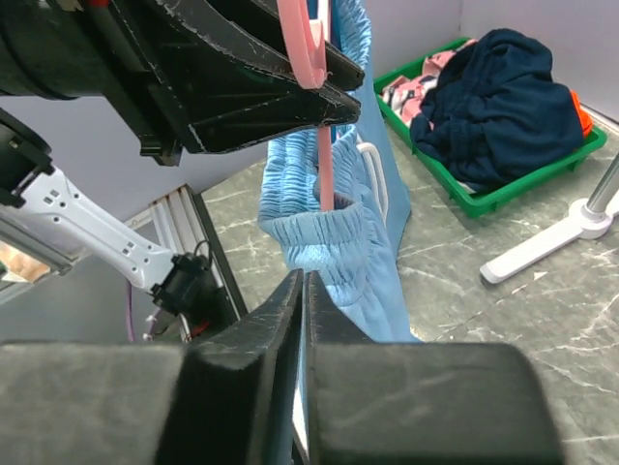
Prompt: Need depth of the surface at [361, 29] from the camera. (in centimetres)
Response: 27.8 cm

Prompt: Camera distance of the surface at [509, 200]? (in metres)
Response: 0.624 m

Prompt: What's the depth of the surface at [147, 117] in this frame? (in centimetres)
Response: 16.5 cm

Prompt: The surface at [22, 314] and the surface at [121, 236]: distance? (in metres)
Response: 0.466 m

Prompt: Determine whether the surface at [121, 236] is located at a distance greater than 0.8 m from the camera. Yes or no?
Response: No

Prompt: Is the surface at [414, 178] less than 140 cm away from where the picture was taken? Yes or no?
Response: Yes

